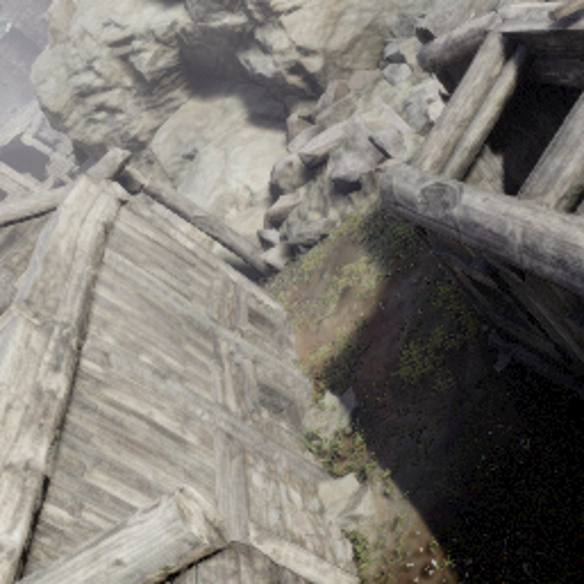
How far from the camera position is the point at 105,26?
20.9 meters

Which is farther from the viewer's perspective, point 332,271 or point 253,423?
point 332,271

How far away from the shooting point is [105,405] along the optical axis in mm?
8446

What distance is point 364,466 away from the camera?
1065 centimetres

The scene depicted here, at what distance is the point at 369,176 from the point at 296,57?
4681mm

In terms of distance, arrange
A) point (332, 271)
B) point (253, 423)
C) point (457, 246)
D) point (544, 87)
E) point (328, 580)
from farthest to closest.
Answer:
point (332, 271)
point (253, 423)
point (328, 580)
point (544, 87)
point (457, 246)

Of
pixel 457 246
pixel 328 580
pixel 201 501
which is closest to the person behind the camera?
pixel 201 501

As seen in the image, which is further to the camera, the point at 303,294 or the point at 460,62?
the point at 303,294

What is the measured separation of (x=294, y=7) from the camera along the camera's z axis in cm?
1727

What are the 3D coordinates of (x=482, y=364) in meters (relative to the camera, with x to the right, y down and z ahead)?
(2.63, 0.99, 10.02)

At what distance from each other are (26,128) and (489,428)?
33.2 m

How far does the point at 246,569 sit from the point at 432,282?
331 inches

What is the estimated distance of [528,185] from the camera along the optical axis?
6249 mm

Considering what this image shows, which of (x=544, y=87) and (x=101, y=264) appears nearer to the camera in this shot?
(x=544, y=87)

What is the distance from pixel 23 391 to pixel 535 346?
5.53 metres

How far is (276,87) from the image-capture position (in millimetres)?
18650

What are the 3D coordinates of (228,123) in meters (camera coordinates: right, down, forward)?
(-1.78, -4.74, 20.31)

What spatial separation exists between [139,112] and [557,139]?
685 inches

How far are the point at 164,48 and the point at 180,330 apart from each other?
1207cm

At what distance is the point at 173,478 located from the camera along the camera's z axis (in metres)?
8.33

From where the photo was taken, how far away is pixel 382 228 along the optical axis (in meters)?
14.1

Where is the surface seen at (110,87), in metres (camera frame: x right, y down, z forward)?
(-5.37, -6.07, 21.42)

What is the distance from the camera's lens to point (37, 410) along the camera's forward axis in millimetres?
7436
